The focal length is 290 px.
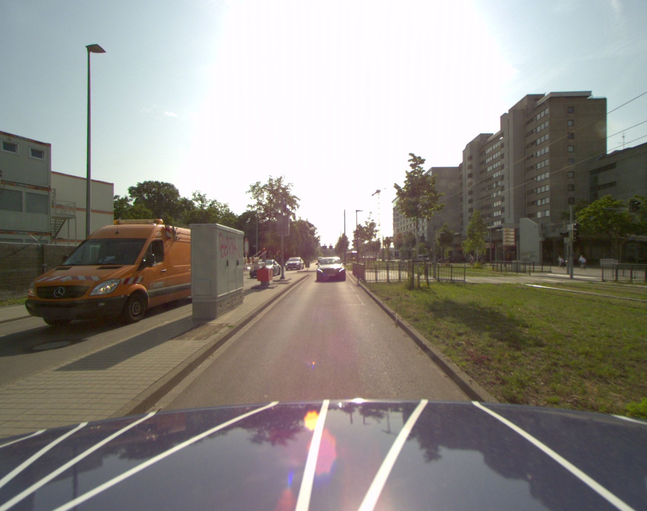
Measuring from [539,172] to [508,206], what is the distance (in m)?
9.97

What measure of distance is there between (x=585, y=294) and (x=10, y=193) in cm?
2954

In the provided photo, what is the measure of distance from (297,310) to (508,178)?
268 ft

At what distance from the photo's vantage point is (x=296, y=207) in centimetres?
7306

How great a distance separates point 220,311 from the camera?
691 centimetres

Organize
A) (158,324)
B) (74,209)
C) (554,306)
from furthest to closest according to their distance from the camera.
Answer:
(74,209) → (554,306) → (158,324)

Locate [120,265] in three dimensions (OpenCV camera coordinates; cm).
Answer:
(-579, 28, 831)

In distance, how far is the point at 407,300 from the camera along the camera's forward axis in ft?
31.3

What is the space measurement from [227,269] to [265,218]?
60754 mm

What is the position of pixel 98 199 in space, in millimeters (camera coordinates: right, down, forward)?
(-20807, -5201, 27011)

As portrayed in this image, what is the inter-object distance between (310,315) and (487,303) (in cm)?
559

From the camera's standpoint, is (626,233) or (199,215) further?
(626,233)

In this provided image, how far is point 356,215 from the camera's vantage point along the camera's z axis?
20.1 metres

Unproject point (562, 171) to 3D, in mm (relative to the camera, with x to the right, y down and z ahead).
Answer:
(50620, -17773, 61026)

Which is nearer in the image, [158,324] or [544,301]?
[158,324]

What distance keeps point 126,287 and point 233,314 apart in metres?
2.51

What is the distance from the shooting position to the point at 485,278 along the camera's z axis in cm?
1933

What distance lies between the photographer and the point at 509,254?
66991 millimetres

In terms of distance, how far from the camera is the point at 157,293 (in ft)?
25.6

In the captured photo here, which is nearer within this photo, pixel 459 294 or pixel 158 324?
pixel 158 324

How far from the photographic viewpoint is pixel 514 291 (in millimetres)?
11877

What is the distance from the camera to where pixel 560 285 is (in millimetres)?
14523

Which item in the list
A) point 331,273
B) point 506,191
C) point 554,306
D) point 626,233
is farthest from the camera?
point 506,191
